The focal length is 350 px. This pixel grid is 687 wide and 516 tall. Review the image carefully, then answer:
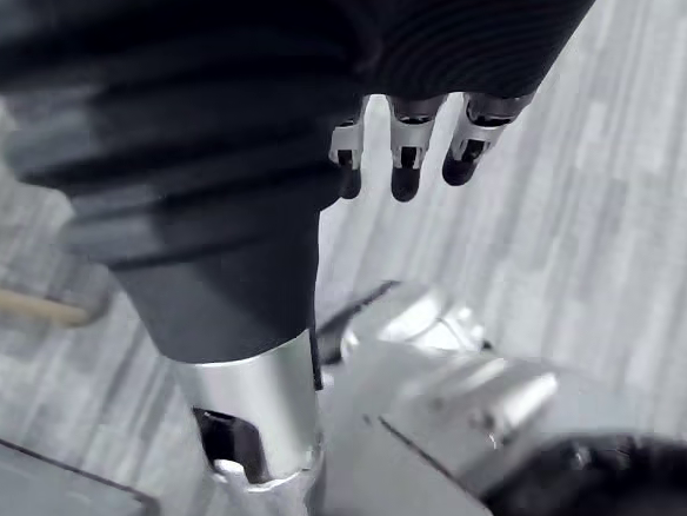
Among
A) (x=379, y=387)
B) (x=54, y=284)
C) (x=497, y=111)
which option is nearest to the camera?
(x=497, y=111)

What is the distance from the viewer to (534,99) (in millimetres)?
647

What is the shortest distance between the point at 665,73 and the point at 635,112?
0.100 metres

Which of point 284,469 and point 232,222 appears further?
point 284,469

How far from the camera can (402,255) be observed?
60.1 cm

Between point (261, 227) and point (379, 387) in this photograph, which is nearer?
point (261, 227)

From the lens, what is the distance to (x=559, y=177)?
60.5 centimetres

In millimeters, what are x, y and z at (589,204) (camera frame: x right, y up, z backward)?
(405, 87, -588)

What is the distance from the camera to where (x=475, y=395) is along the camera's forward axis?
14.7cm

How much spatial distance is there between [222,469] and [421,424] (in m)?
0.088

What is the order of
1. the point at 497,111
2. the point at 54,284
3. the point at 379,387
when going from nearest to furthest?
the point at 497,111, the point at 379,387, the point at 54,284

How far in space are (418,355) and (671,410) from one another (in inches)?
21.85

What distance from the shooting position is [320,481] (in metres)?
0.101

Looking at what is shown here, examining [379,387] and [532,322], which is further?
[532,322]

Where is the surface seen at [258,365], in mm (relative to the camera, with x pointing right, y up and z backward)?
(-16, -21, -68)

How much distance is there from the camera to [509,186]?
61.0 cm

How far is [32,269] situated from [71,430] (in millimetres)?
314

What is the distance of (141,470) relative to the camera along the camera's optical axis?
22.00 inches

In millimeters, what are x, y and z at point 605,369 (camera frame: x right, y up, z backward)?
(392, -167, -522)

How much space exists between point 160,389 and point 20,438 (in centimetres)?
26.9

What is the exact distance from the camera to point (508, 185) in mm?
611

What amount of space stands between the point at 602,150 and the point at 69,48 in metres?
0.753

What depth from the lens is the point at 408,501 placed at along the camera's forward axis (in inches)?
4.50
